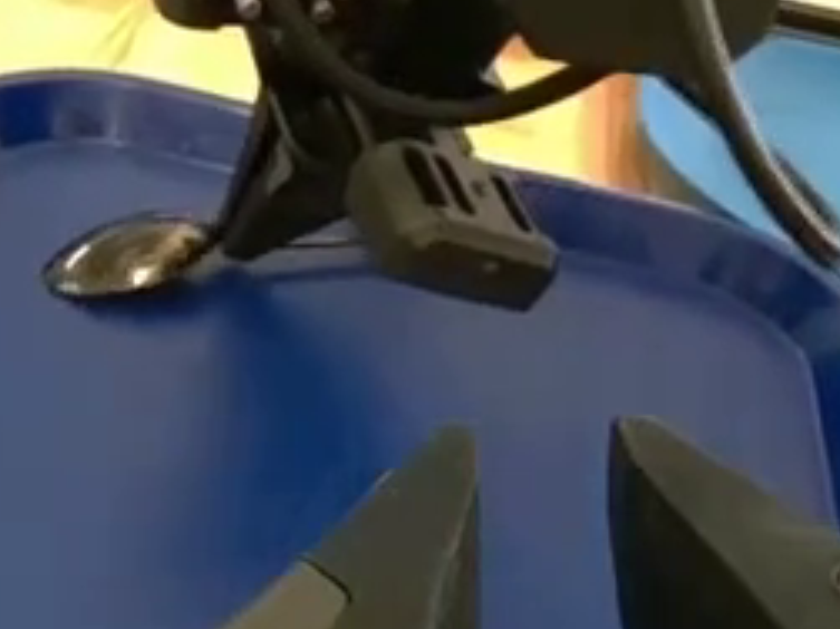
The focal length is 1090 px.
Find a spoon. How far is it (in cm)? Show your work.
Location: (122, 262)
Opposite edges: (45, 278), (210, 237)
Size in the image = sqrt((210 - 45)**2 + (278 - 237)**2) = 170 px
Actual size ~ 5.4 cm
Distance = focal length * actual size / size in the image = 1090 * 5.4 / 170 = 34.6 cm
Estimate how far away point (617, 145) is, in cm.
50.3
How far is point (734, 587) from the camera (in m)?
0.070
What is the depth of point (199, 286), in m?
0.363
